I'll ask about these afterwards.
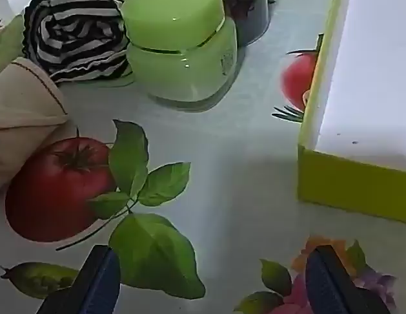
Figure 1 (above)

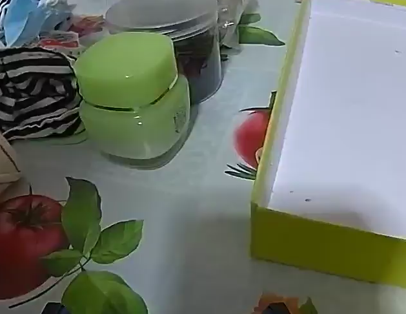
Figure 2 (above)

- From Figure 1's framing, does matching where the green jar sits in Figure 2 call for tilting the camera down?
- no
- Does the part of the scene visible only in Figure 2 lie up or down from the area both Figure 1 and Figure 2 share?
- up
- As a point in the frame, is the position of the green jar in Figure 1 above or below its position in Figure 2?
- above
